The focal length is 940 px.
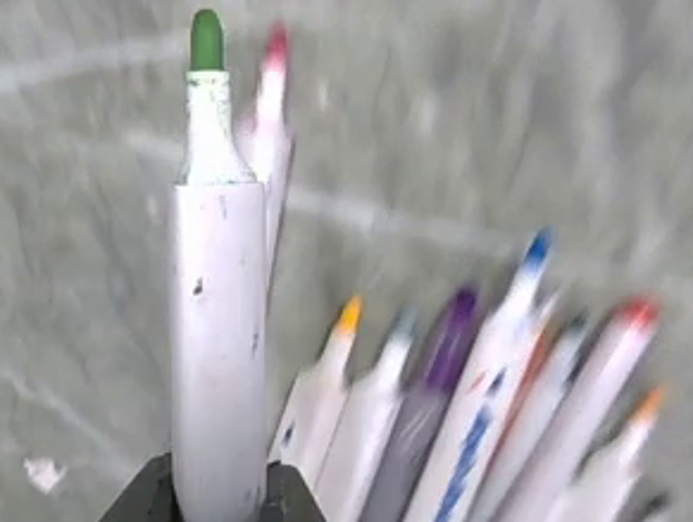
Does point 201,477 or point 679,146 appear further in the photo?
point 679,146

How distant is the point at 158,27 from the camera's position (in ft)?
0.652

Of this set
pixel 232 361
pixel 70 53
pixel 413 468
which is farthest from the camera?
pixel 413 468

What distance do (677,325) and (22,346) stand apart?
0.506 feet

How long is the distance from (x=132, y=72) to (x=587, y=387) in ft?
0.406

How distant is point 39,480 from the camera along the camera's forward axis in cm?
21.4

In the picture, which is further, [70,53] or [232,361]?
[70,53]

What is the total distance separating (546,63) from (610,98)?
17 mm

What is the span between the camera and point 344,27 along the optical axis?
0.205m

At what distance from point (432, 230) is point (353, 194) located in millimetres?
20

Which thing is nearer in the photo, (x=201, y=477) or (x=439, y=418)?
(x=201, y=477)

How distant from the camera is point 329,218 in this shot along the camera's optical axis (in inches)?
8.37

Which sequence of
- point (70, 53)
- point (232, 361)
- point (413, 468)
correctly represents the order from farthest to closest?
point (413, 468) → point (70, 53) → point (232, 361)

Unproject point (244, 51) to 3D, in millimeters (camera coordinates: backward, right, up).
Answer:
(-202, -22, 44)

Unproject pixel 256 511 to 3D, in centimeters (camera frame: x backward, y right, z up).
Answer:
(-12.2, -1.2, -3.3)

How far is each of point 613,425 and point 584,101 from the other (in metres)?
0.078

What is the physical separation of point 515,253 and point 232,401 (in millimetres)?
119

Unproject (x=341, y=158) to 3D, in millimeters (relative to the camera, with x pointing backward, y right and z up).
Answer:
(-210, -1, 22)

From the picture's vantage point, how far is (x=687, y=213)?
0.225 m

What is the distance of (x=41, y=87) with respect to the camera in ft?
0.647

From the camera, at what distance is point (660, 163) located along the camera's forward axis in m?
0.222

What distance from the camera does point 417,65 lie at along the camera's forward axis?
209 millimetres

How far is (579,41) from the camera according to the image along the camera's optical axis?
214 millimetres
